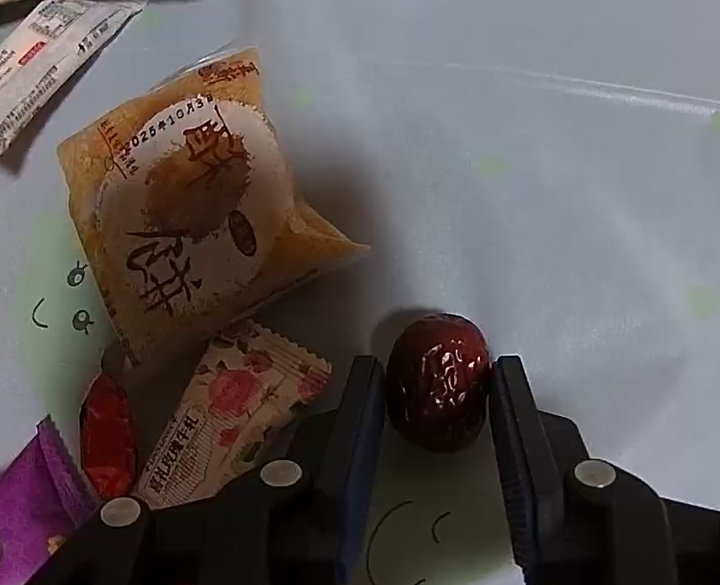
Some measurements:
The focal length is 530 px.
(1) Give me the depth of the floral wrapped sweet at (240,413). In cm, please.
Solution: 12.7 cm from the camera.
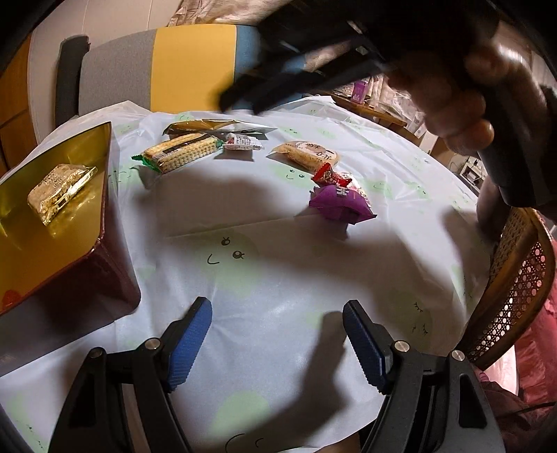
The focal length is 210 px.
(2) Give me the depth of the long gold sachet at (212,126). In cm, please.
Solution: 25.4 cm from the camera.
